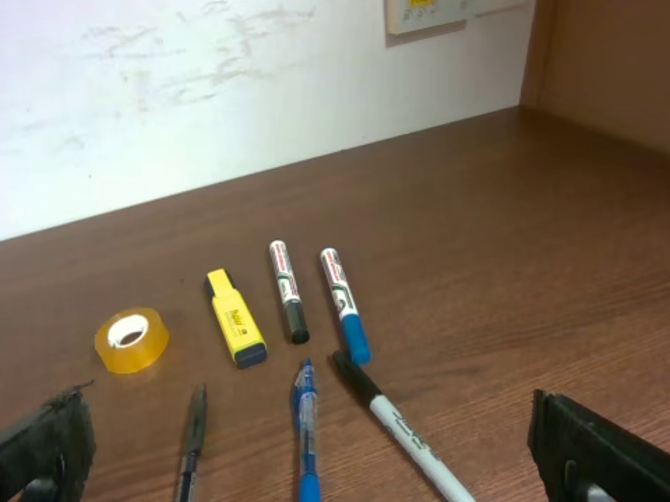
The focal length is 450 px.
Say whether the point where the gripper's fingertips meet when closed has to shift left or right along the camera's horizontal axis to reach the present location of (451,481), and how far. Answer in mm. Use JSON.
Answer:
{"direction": "right", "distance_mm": 66}

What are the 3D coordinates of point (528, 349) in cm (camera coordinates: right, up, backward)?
(13.4, -6.8, -32.0)

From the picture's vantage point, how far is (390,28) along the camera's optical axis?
0.593 meters

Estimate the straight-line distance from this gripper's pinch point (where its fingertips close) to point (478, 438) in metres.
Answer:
0.209

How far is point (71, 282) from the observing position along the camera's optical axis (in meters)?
0.453

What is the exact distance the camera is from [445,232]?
1.490 ft

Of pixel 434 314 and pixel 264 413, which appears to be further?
pixel 434 314

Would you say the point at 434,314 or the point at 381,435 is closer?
the point at 381,435

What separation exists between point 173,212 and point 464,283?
14.23 inches

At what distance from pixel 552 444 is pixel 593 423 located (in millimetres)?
13

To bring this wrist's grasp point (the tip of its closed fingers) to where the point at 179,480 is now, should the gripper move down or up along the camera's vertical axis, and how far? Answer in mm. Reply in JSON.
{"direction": "down", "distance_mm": 101}

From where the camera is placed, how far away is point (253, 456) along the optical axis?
0.272 m

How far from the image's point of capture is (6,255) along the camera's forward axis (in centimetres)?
51.4

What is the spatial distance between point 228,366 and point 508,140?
1.611 feet

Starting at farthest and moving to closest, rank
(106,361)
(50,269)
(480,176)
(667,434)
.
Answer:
1. (480,176)
2. (50,269)
3. (106,361)
4. (667,434)

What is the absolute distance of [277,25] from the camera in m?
0.541

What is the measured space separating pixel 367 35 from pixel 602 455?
1.976 feet

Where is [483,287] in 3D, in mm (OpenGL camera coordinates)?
(122, -31, -380)

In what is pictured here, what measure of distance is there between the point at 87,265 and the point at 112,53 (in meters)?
0.238

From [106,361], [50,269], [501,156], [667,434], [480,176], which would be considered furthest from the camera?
[501,156]

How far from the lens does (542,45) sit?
0.677 metres

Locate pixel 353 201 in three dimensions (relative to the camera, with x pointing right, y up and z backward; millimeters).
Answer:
(21, 58, -529)

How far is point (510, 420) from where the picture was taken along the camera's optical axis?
0.276 metres

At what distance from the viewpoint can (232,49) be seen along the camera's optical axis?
1.759ft

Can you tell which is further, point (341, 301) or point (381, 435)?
point (341, 301)

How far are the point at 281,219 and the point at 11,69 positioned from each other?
32.9 cm

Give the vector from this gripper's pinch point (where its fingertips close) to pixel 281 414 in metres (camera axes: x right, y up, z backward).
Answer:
(-0.031, -0.073, -0.200)
